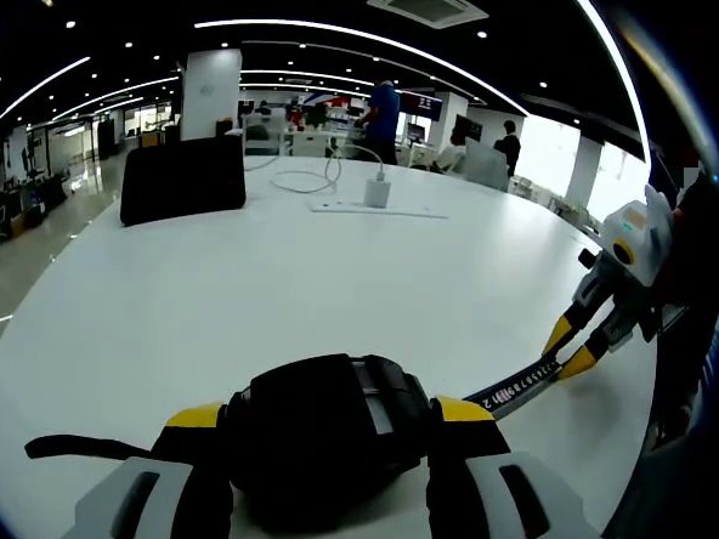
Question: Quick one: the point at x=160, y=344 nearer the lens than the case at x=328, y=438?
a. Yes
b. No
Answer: b. No

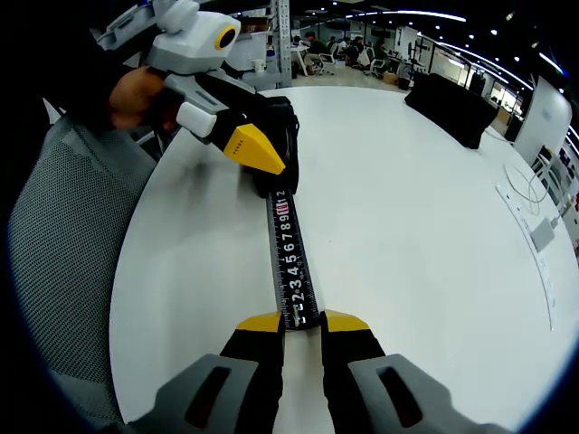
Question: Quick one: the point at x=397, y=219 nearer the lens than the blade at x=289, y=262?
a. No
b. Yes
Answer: a. No

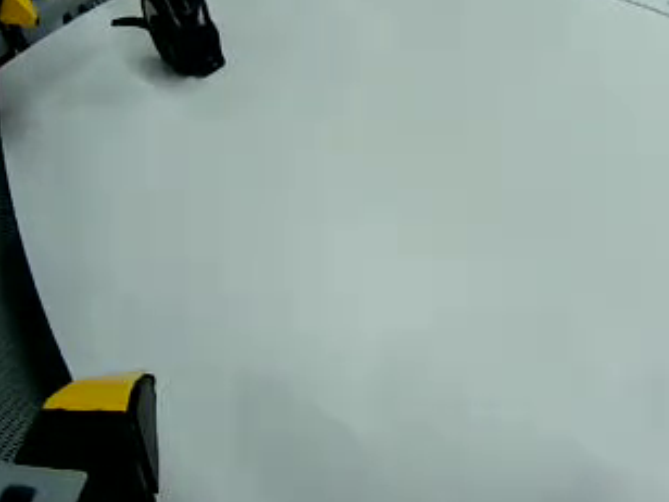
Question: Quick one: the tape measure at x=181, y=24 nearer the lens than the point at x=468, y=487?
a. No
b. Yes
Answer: a. No

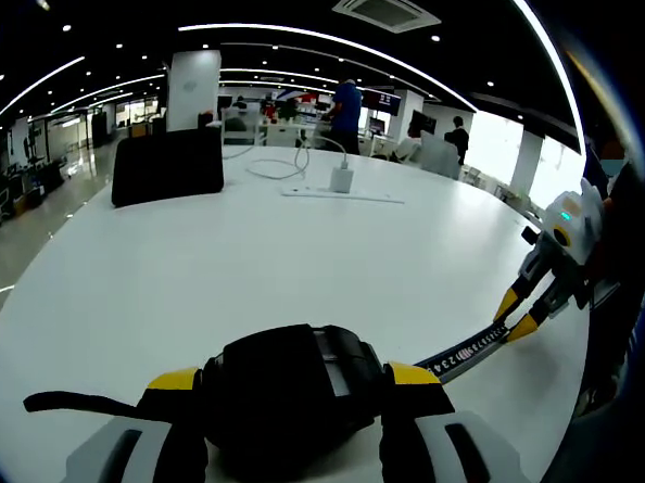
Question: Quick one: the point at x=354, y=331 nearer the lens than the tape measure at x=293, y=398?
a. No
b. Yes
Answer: a. No

